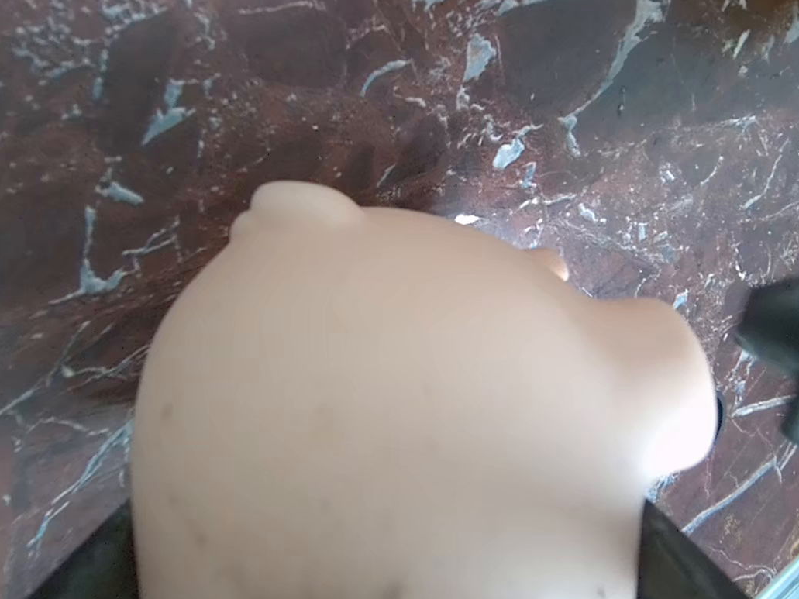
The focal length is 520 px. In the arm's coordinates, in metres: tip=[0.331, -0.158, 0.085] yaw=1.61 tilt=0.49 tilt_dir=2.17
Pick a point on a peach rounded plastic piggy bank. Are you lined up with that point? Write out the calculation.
Peach rounded plastic piggy bank: at (411, 426)
Going straight down, the gripper lands at: (380, 521)
Gap right in the picture ≈ -0.004 m
Gap up in the picture ≈ 0.029 m
Picture right, in the arm's axes = (cos(yaw), sin(yaw)) = (cos(1.61), sin(1.61)) = (-0.039, 0.999)
Picture up, in the arm's axes = (-sin(yaw), cos(yaw)) = (-0.999, -0.039)
Move = gap right × picture right + gap up × picture up = -0.004 × (-0.039, 0.999) + 0.029 × (-0.999, -0.039) = (-0.029, -0.005) m
New position = tip + move = (0.331, -0.158) + (-0.029, -0.005) = (0.302, -0.163) m
Distance to move = √((-0.029)² + (-0.005)²) = 0.029 m
Lined up (within 0.02 m)? 0.029 ≥ 0.02, so no
